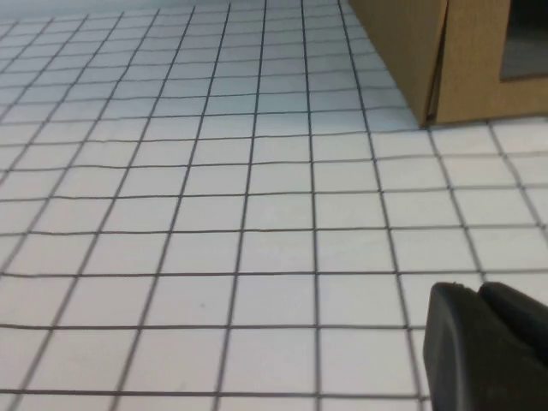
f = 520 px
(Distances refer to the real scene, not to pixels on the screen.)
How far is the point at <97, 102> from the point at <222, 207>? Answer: 21.4 cm
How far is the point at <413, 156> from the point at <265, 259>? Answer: 15.5 cm
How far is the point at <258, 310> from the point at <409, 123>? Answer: 23.0 cm
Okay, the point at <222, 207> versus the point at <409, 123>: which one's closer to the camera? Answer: the point at <222, 207>
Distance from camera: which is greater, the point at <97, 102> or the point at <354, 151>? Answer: the point at <97, 102>
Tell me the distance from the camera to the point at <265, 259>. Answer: 32.0 cm
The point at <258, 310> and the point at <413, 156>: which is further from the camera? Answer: the point at <413, 156>
